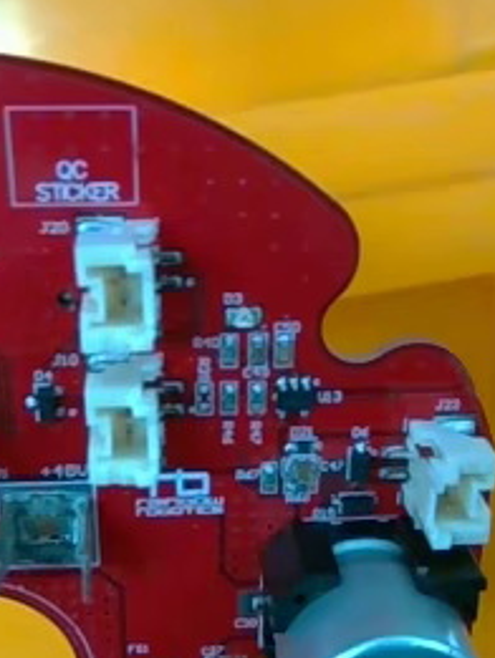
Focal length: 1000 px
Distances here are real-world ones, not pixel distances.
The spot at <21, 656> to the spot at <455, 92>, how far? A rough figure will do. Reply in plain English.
The estimated distance from the spot at <455, 92> to the spot at <21, 656> is 16 centimetres.
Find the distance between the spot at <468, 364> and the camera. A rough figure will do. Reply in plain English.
The spot at <468, 364> lies at roughly 22 centimetres from the camera.
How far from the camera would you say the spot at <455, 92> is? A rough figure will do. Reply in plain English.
Relative to the camera, the spot at <455, 92> sits at a depth of 15 centimetres.
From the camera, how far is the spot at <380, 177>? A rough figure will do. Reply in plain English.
Looking through the camera, the spot at <380, 177> is about 15 centimetres away.
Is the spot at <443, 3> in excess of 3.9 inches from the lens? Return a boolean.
true
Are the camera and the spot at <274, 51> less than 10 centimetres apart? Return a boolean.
false
